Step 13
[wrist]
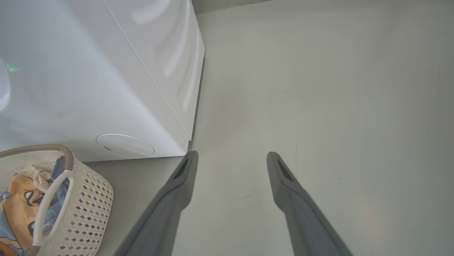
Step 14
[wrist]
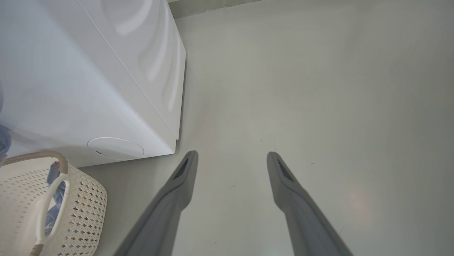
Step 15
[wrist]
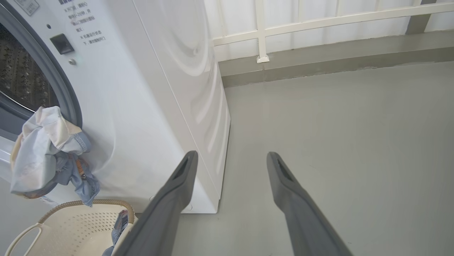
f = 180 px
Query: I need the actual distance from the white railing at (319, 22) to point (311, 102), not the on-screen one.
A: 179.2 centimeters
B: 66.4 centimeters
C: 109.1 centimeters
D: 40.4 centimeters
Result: D
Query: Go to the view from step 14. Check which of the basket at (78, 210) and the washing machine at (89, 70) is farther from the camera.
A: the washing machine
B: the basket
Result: B
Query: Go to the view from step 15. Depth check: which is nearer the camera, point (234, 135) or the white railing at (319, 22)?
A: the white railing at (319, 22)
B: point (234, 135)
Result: B
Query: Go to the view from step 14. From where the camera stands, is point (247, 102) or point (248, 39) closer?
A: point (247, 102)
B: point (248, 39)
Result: A
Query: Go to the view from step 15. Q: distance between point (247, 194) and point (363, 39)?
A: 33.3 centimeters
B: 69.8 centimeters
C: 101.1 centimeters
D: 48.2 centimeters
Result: C
